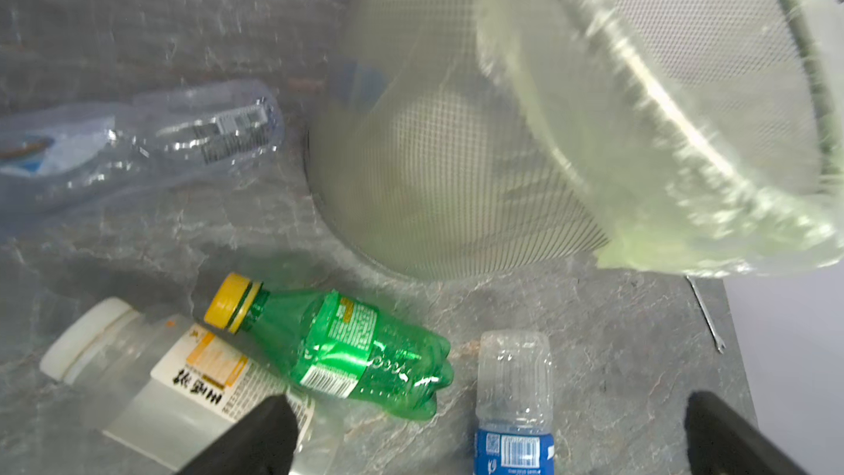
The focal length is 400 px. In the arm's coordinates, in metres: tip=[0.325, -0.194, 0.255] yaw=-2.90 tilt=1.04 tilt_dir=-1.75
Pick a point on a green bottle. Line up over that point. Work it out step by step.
Green bottle: pixel (332, 342)
Spot straight below the gripper: (275, 406)
Gap right in the picture: about 0.014 m
Gap up in the picture: about 0.034 m
Picture right, in the arm's axes = (cos(yaw), sin(yaw)) = (cos(-2.90), sin(-2.90)) = (-0.971, -0.239)
Picture up, in the arm's axes = (-sin(yaw), cos(yaw)) = (0.239, -0.971)
Move = gap right * picture right + gap up * picture up = 0.014 * (-0.971, -0.239) + 0.034 * (0.239, -0.971) = (-0.005, -0.036) m
Goal = tip + move = (0.325, -0.194) + (-0.005, -0.036) = (0.320, -0.230) m
Length of the move = sqrt((-0.005)^2 + (-0.036)^2) = 0.036 m
Lined up before moving (within 0.02 m)? 0.036 >= 0.02, so no
